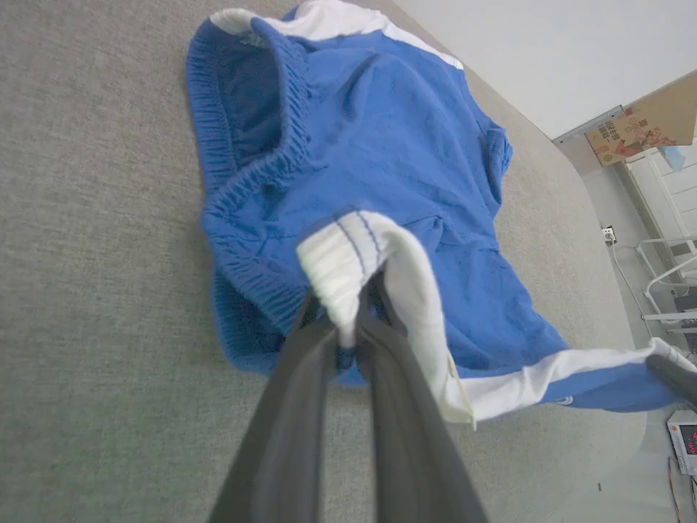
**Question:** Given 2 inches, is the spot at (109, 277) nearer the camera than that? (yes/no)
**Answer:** no

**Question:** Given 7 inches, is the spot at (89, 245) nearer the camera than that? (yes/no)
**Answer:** yes

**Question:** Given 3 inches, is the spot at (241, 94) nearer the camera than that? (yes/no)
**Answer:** no

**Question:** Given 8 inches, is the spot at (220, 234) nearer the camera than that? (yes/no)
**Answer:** yes

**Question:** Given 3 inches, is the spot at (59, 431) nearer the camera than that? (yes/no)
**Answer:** no

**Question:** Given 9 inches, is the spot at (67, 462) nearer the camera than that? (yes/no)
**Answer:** yes

